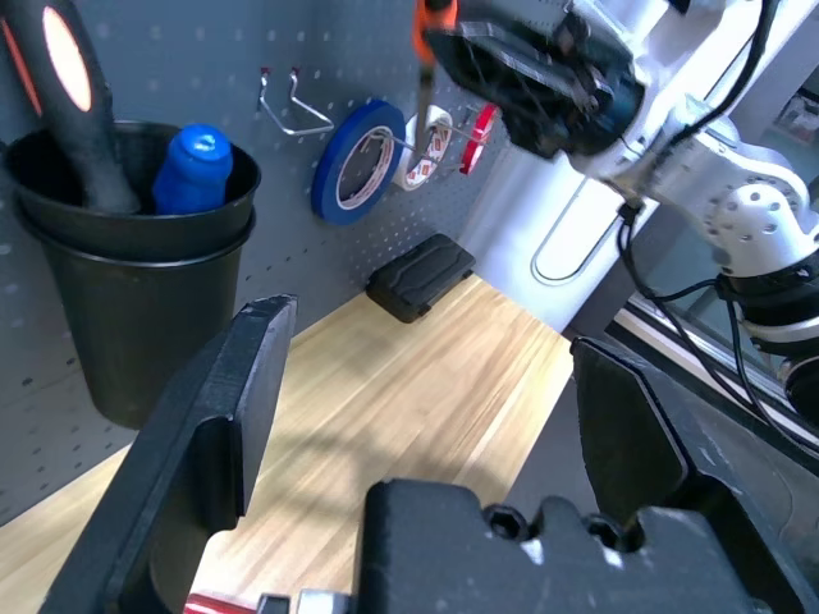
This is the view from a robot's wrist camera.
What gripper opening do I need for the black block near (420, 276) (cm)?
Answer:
~8.6 cm.
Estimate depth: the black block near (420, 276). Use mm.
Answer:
~694 mm.
